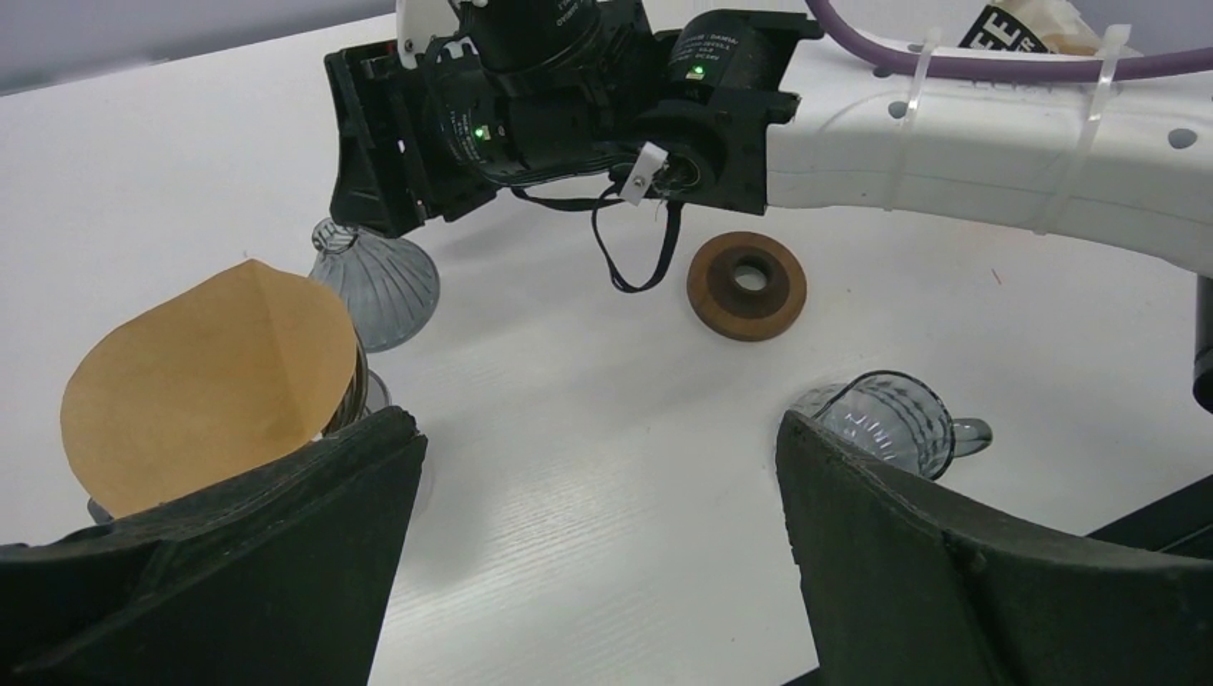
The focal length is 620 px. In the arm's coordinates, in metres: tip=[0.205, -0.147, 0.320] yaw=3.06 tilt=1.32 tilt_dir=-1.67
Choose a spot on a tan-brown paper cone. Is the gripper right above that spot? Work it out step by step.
Tan-brown paper cone: at (206, 380)
Where the gripper would land: (586, 560)
Error right in the picture: about -0.169 m
Error up in the picture: about 0.050 m
Picture right, in the arm's axes = (cos(yaw), sin(yaw)) = (cos(3.06), sin(3.06)) = (-0.997, 0.082)
Picture up, in the arm's axes = (-sin(yaw), cos(yaw)) = (-0.082, -0.997)
Move = error right * picture right + error up * picture up = -0.169 * (-0.997, 0.082) + 0.050 * (-0.082, -0.997) = (0.164, -0.064) m
New position = tip + move = (0.205, -0.147) + (0.164, -0.064) = (0.369, -0.211) m
Length of the move = sqrt(0.164^2 + (-0.064)^2) = 0.176 m
Lined up (within 0.02 m)? 0.176 >= 0.02, so no
